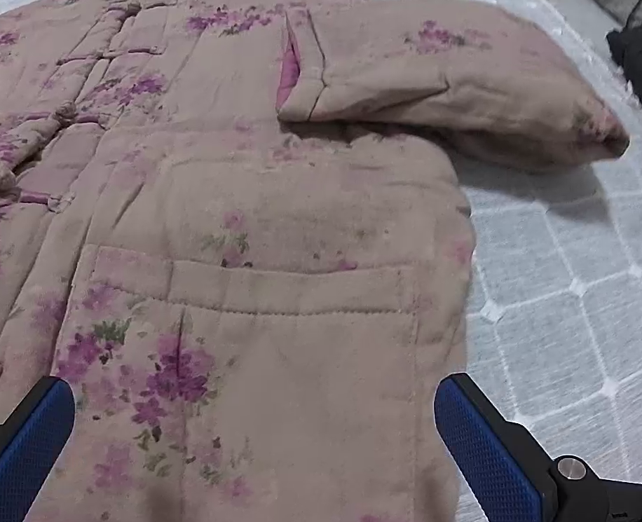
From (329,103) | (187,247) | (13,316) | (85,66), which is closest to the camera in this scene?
(13,316)

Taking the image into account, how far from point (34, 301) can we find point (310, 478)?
0.16 metres

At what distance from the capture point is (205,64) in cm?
36.0

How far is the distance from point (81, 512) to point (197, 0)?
1.779ft

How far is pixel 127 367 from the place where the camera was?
180 millimetres

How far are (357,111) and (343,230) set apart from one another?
0.10 m

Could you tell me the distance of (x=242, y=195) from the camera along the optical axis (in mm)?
246

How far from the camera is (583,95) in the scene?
0.25 m

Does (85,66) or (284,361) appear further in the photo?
(85,66)

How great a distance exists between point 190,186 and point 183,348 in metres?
0.10

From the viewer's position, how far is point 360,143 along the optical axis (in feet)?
0.92

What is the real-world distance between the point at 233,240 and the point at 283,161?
0.217 feet

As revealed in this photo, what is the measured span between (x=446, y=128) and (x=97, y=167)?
9.87 inches

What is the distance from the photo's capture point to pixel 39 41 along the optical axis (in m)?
0.41

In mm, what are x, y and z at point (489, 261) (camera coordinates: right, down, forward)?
(109, 1, 265)

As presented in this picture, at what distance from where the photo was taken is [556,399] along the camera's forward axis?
214 millimetres

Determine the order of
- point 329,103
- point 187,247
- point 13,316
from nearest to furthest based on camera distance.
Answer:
point 13,316
point 187,247
point 329,103

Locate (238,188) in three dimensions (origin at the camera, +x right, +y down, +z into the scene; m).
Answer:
(-0.048, -0.043, 0.250)

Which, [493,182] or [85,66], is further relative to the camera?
[85,66]

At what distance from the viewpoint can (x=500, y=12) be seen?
32.6cm

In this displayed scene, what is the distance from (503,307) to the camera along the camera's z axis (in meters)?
0.25

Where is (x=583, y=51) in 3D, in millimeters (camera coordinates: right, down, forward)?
(349, -261, 436)

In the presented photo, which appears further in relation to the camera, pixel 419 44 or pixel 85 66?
pixel 85 66
